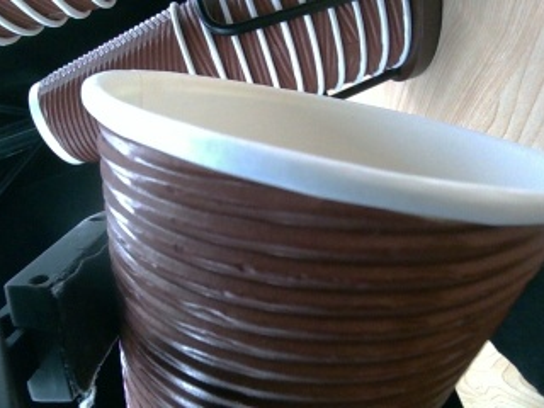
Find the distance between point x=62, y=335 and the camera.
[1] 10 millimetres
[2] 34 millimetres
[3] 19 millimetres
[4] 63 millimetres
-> [4] 63 millimetres
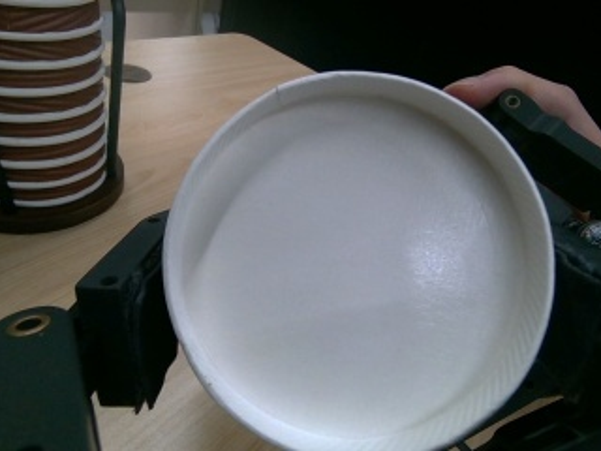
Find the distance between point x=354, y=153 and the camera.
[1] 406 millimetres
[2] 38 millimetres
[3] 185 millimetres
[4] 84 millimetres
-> [4] 84 millimetres
